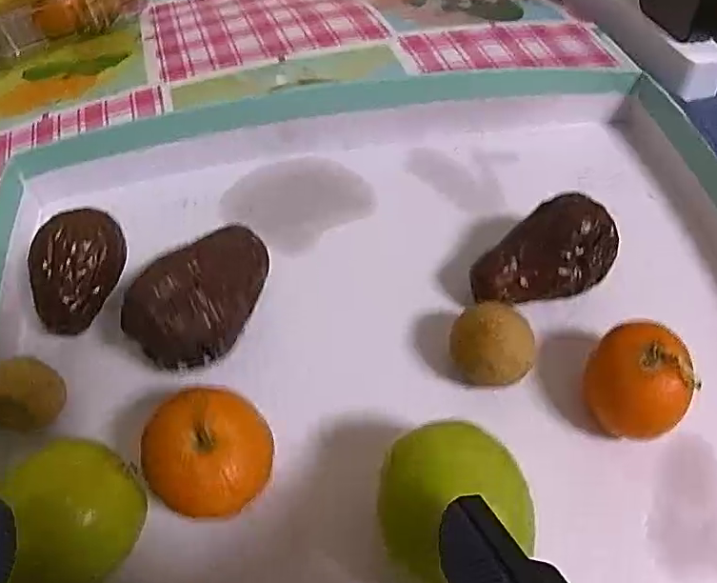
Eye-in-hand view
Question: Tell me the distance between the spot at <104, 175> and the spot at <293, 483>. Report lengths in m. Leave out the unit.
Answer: 0.151

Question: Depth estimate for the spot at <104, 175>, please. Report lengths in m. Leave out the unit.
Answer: 0.224

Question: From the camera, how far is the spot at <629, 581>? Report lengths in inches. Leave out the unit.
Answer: 5.7

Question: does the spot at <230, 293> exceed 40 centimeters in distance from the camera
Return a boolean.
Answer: False

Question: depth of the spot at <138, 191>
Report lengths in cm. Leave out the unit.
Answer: 22.8

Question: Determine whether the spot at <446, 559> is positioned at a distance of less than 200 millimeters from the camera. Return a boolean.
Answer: True

